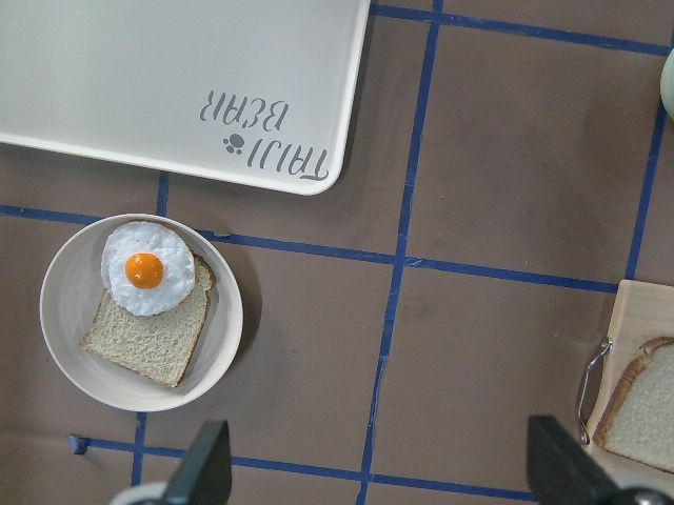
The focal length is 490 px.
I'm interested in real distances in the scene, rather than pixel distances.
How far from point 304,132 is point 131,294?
0.752ft

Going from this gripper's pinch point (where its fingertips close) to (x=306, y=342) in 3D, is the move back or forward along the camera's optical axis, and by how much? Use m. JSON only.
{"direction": "forward", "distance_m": 0.345}

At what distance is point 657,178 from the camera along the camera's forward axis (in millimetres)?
483

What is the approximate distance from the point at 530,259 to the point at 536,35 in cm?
21.7

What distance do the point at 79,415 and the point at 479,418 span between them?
1.386 feet

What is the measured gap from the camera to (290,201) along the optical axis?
0.487m

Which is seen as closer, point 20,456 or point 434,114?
point 434,114

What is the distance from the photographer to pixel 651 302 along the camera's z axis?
1.600 ft

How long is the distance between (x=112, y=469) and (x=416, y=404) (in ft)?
1.093

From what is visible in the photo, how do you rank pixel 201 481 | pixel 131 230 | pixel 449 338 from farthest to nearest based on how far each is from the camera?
1. pixel 449 338
2. pixel 131 230
3. pixel 201 481

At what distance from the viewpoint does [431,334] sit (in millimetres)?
504

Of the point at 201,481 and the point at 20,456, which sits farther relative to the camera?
the point at 20,456

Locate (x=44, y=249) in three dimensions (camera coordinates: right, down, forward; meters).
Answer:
(-0.299, -0.003, 0.496)

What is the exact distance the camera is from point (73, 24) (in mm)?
467

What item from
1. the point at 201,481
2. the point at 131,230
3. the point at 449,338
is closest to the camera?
the point at 201,481

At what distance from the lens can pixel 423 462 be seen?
521 millimetres

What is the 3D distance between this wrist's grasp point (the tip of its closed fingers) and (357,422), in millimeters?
376

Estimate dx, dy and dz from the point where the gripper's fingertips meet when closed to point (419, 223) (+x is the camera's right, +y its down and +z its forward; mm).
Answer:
(69, -87, 330)

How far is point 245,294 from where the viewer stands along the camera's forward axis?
498 millimetres

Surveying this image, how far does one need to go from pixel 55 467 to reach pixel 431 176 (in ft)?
1.652

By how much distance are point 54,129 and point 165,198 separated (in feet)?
0.413

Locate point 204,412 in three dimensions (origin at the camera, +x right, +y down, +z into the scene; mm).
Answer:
(-141, 169, 515)

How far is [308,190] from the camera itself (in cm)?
47.8

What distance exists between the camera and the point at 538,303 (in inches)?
19.68

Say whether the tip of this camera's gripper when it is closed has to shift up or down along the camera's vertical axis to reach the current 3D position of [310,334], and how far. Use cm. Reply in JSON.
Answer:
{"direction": "down", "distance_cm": 2.6}

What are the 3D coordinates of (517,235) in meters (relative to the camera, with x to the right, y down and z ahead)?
(0.179, -0.018, 0.491)
